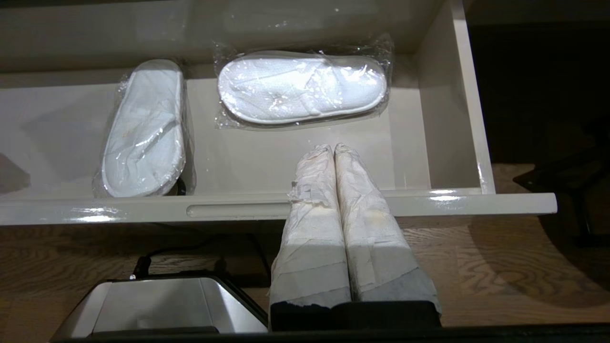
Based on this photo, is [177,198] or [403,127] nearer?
[177,198]

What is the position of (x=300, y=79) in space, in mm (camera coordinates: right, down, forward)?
(-10, -155, 505)

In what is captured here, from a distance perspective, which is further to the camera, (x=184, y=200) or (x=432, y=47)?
(x=432, y=47)

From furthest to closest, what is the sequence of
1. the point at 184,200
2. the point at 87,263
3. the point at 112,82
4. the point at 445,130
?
the point at 87,263 → the point at 112,82 → the point at 445,130 → the point at 184,200

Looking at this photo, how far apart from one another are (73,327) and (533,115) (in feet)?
4.229

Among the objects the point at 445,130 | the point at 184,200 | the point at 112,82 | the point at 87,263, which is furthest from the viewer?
the point at 87,263

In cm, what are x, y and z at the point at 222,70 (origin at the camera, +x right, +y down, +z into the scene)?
(-14.3, -17.6, 52.0)

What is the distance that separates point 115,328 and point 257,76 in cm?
54.4

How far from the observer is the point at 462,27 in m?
0.392

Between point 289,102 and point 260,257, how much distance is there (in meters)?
0.505

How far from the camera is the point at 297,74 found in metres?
0.506

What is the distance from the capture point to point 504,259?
0.836 m

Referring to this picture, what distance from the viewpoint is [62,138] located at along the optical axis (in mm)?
534

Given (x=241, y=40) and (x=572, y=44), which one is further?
(x=572, y=44)

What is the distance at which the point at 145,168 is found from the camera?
43.4 cm

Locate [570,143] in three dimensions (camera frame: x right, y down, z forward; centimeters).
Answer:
(78.8, -9.1, 90.8)

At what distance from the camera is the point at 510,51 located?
0.989 m

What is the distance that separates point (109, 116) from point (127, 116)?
0.078m

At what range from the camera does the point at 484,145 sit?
363 mm

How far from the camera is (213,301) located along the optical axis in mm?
591

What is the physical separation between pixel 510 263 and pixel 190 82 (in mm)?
914

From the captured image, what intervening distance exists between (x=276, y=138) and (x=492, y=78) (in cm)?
81.3

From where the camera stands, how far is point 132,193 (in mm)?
419
